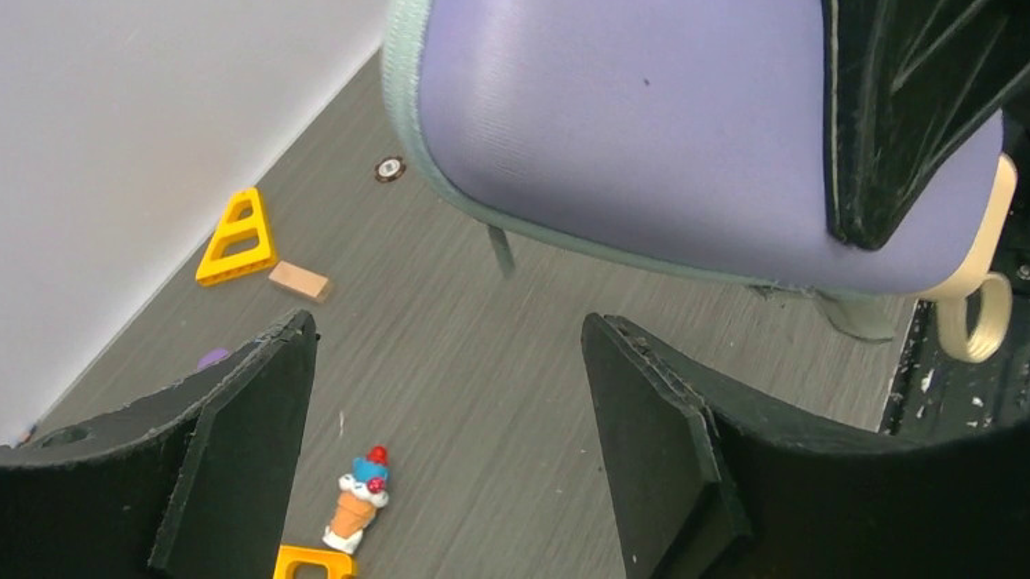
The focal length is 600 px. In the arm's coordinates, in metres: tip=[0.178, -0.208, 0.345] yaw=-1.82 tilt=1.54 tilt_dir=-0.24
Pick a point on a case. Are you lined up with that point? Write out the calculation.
Case: pixel (661, 97)
Spot straight below the gripper: (616, 567)
Gap right in the picture ≈ 0.055 m
Gap up in the picture ≈ 0.016 m
Picture right, in the arm's axes = (cos(yaw), sin(yaw)) = (cos(-1.82), sin(-1.82)) = (-0.247, -0.969)
Picture up, in the arm's axes = (-sin(yaw), cos(yaw)) = (0.969, -0.247)
Move = gap right * picture right + gap up * picture up = 0.055 * (-0.247, -0.969) + 0.016 * (0.969, -0.247) = (0.002, -0.057) m
Target = tip + move = (0.178, -0.208) + (0.002, -0.057) = (0.180, -0.265) m
Distance to move = sqrt(0.002^2 + (-0.057)^2) = 0.057 m
Lined up (within 0.02 m)? 0.057 >= 0.02, so no
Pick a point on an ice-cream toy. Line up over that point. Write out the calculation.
Ice-cream toy: pixel (357, 503)
Spot straight below the gripper: (616, 567)
Gap right in the picture ≈ -0.182 m
Gap up in the picture ≈ 0.047 m
Picture right, in the arm's axes = (cos(yaw), sin(yaw)) = (cos(-1.82), sin(-1.82)) = (-0.247, -0.969)
Picture up, in the arm's axes = (-sin(yaw), cos(yaw)) = (0.969, -0.247)
Move = gap right * picture right + gap up * picture up = -0.182 * (-0.247, -0.969) + 0.047 * (0.969, -0.247) = (0.090, 0.165) m
Target = tip + move = (0.178, -0.208) + (0.090, 0.165) = (0.268, -0.043) m
Distance to move = sqrt(0.090^2 + 0.165^2) = 0.188 m
Lined up already (within 0.02 m)? 0.188 >= 0.02, so no
